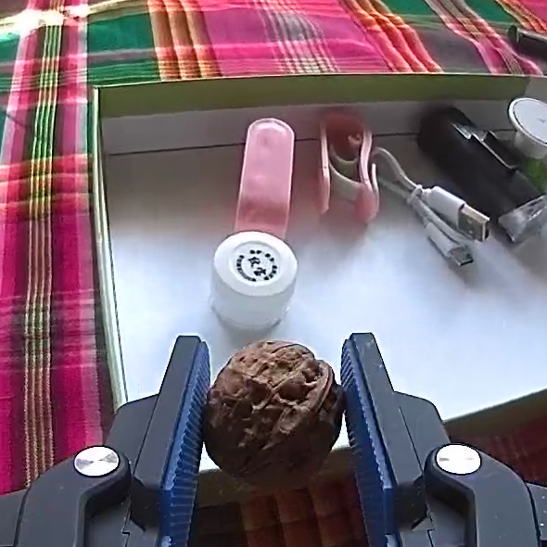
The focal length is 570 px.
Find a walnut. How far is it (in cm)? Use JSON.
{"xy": [274, 406], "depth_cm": 10.2}
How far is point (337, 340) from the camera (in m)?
0.184
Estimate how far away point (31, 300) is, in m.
0.179
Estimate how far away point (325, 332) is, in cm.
18.6
